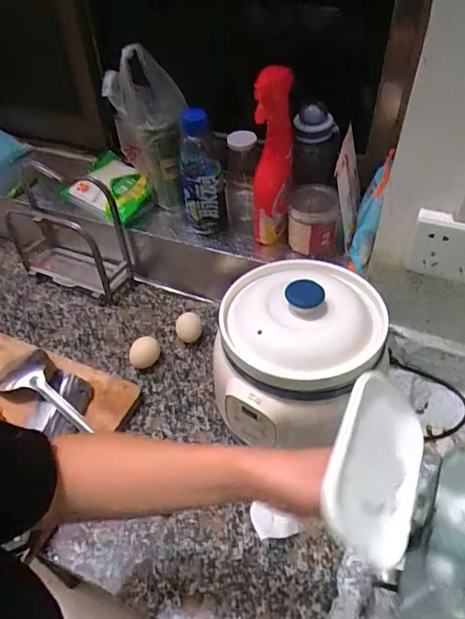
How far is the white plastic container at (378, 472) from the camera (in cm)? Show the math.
Endpoints: (390, 379), (359, 558)
Real size ≈ 12.2 cm
Size in pixels = √((390 - 359)² + (558 - 379)²) = 182 px
Focal length ≈ 450 px
Depth = focal length × real size / size in pixels = 450 × 12.2 / 182 = 30.2 cm
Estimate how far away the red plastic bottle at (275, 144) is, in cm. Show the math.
Endpoints: (274, 64), (272, 245)
Real size ≈ 28.4 cm
Size in pixels = √((274 - 272)² + (245 - 64)²) = 181 px
Depth = focal length × real size / size in pixels = 450 × 28.4 / 181 = 70.6 cm
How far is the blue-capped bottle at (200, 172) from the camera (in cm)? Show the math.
Endpoints: (195, 107), (208, 235)
Real size ≈ 21.7 cm
Size in pixels = √((208 - 195)² + (235 - 107)²) = 129 px
Depth = focal length × real size / size in pixels = 450 × 21.7 / 129 = 75.7 cm
